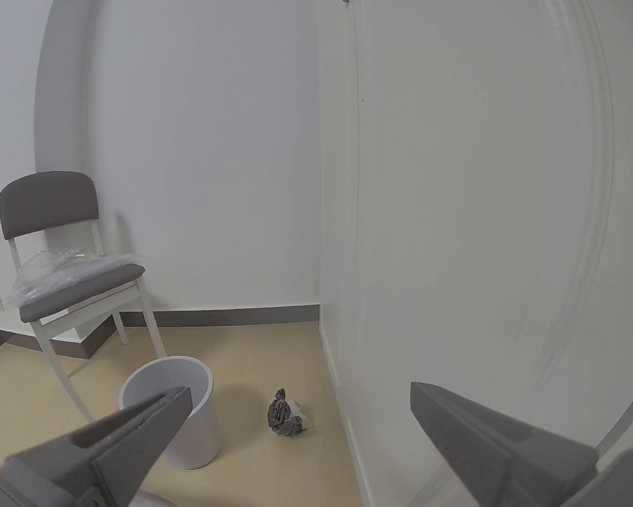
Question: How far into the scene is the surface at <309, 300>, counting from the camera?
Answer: Depth: 111.5 cm.

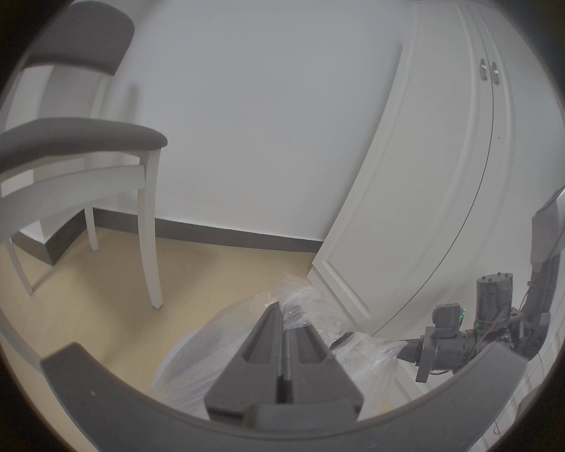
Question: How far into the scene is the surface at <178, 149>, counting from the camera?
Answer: Depth: 45.1 cm.

